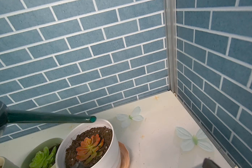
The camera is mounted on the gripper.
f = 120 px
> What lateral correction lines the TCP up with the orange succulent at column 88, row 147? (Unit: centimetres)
12.0 centimetres left.
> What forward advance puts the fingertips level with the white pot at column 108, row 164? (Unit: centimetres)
10.8 centimetres.
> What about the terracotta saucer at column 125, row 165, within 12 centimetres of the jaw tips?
No.
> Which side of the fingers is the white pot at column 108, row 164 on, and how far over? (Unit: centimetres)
7.0 centimetres left.
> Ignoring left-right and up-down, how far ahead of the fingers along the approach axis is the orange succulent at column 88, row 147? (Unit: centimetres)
13.6 centimetres.
